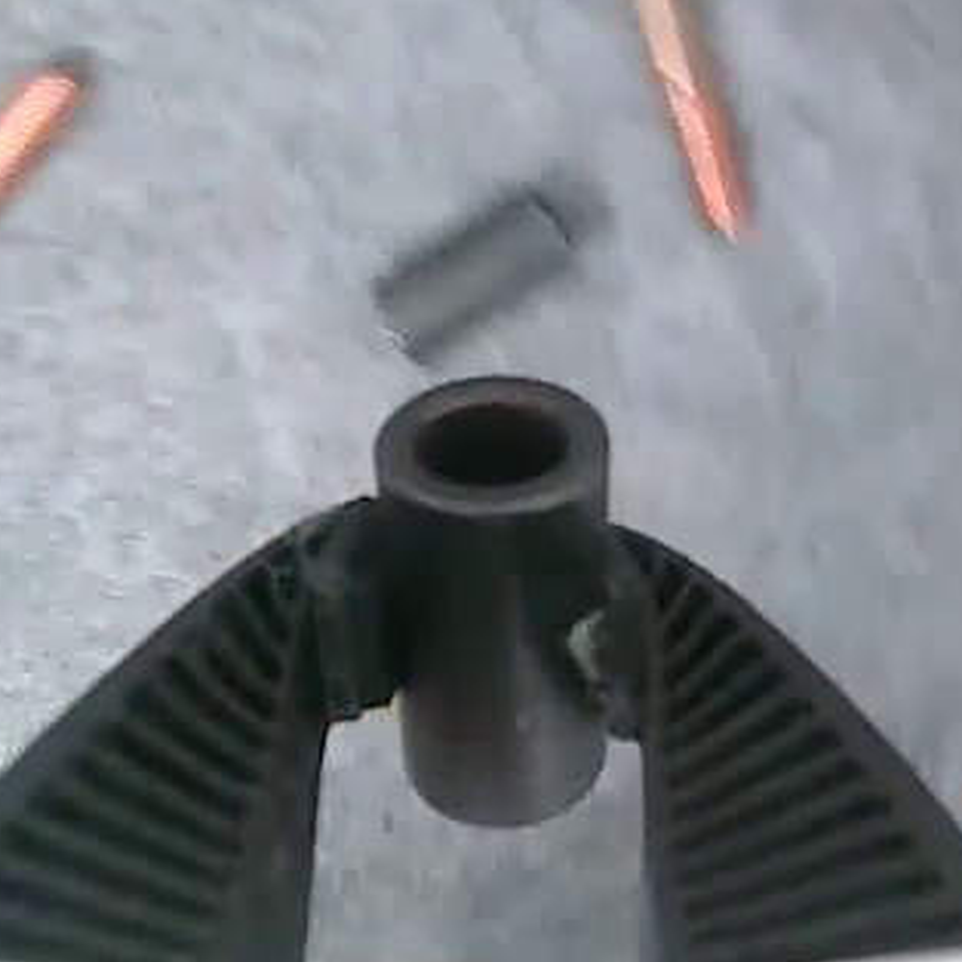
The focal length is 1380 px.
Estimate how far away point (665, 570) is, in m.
0.118
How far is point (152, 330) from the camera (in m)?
0.255
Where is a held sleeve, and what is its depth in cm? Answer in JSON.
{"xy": [496, 714], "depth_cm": 11.8}
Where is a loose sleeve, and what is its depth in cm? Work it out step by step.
Pixel: (474, 268)
Opposite edges: (448, 229), (502, 311)
Span in pixels = sqrt((502 - 448)^2 + (311 - 229)^2) = 98 px
Physical span: about 1.7 cm
Depth = focal length * physical span / span in pixels = 1380 * 1.7 / 98 = 23.9 cm
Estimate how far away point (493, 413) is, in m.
0.120
